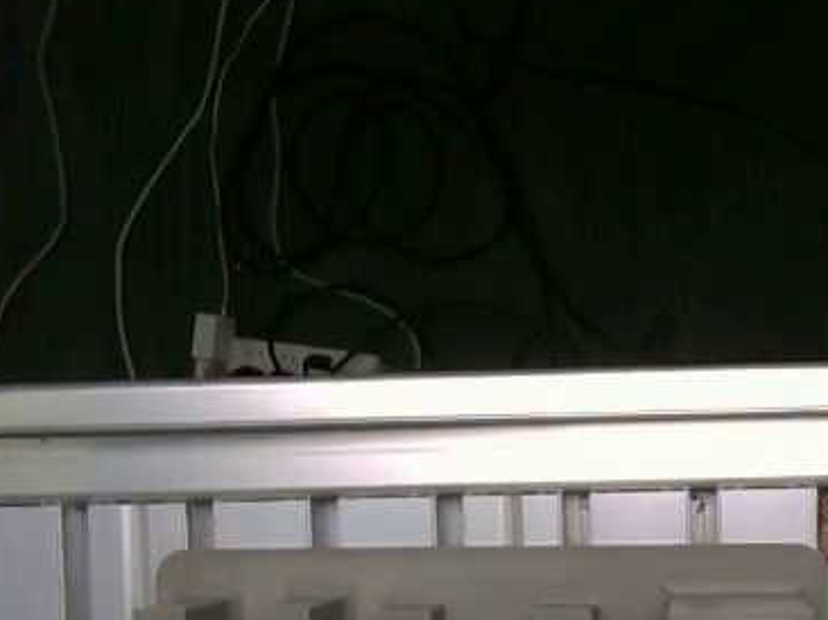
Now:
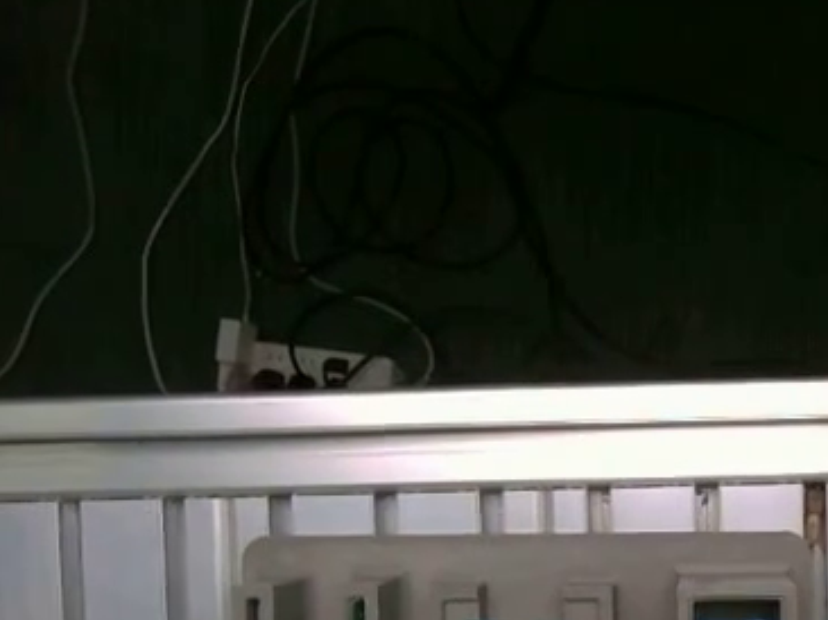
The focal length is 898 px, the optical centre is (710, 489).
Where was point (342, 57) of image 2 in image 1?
[325, 41]
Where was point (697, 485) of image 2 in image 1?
[692, 489]
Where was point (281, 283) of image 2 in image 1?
[261, 277]
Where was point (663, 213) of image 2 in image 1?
[660, 204]
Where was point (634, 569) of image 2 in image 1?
[618, 588]
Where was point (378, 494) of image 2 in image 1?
[316, 500]
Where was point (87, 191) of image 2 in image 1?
[58, 180]
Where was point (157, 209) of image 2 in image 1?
[131, 199]
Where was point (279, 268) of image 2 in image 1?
[259, 261]
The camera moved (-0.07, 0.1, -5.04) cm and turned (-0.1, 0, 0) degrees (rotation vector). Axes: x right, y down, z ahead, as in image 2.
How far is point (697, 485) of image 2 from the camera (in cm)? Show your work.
In image 1: (692, 489)
Lens distortion: small
Corrected for the turn = (692, 489) rotated by (0.1, 0, 0) degrees = (692, 487)
Shift in x = 692 − 697 = -5 px, too small to triangulate
Depth ≈ 33.3 cm
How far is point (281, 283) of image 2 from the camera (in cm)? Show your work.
In image 1: (261, 277)
Lens distortion: small
Corrected for the turn = (261, 277) rotated by (0.1, 0, 0) degrees = (261, 275)
Shift in x = 261 − 281 = -20 px
Pixels from centre = 261 − 710 = -449 px
Depth = (focal length × move right − pixels from centre × move ahead) ÷ shift = (898 × (-0.07) − (-449) × (-5.04)) ÷ (-20) = (-62.86 − 2262.96) ÷ (-20) = -2325.82 ÷ (-20) = 116.3 cm
